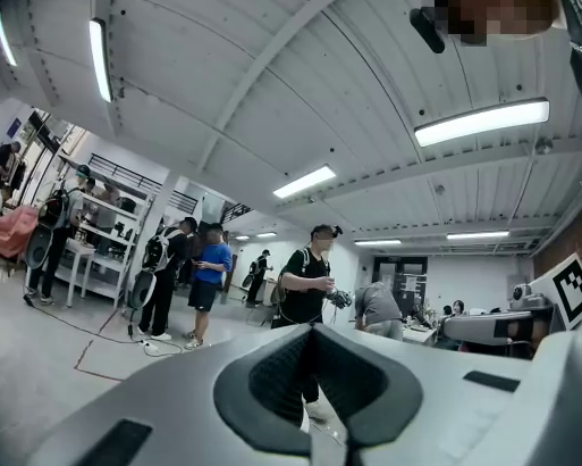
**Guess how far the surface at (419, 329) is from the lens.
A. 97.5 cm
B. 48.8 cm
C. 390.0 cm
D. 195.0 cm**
D

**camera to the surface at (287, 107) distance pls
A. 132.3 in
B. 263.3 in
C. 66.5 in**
C

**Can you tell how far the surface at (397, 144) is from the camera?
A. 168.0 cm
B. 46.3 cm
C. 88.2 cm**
A

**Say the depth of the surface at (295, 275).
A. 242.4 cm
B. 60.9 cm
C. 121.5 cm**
C

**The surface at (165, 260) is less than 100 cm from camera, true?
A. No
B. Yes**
A

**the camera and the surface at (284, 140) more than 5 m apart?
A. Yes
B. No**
B

